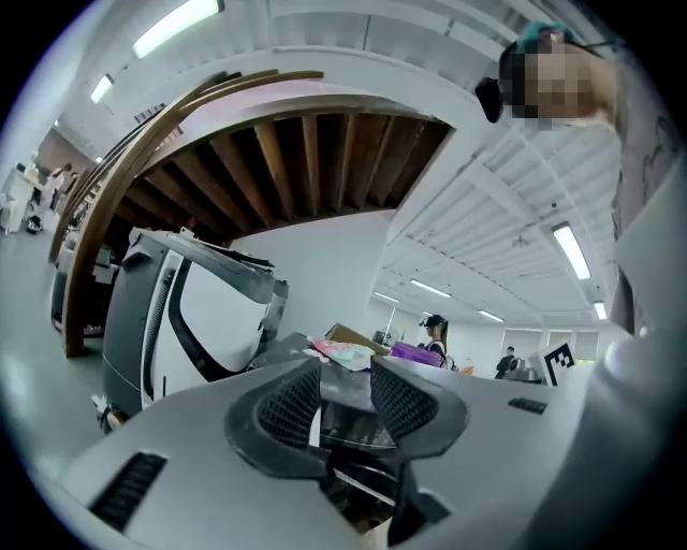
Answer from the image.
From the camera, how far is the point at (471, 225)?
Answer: 161.4 centimetres
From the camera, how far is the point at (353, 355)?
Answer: 57.4 centimetres
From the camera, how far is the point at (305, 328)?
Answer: 155.3 centimetres
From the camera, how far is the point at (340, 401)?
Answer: 31.6 centimetres
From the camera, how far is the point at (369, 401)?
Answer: 35.3 centimetres
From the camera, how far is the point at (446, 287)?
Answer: 346.4 centimetres
